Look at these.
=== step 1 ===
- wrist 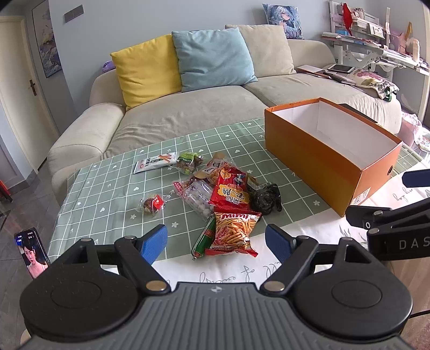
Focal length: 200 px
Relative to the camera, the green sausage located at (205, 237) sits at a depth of 32 centimetres.
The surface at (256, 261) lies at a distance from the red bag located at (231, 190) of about 14 centimetres.
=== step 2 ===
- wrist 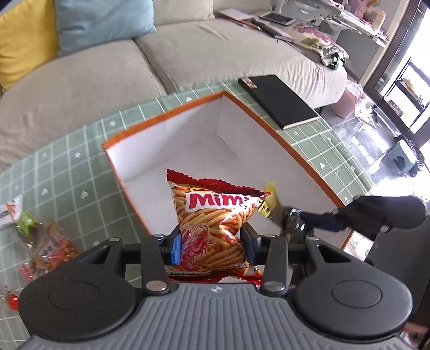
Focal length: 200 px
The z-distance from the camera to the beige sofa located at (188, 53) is 56 centimetres.
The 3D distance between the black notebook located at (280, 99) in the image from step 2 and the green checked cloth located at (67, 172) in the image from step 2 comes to 52 centimetres.
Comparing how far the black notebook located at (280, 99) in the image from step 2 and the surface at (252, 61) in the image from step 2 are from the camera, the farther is the surface at (252, 61) in the image from step 2.
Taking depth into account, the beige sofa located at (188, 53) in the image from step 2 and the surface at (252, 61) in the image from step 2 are 22 centimetres apart.
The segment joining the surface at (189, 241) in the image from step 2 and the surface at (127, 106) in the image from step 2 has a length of 43 centimetres.
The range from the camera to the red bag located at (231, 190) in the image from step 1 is 38 centimetres.
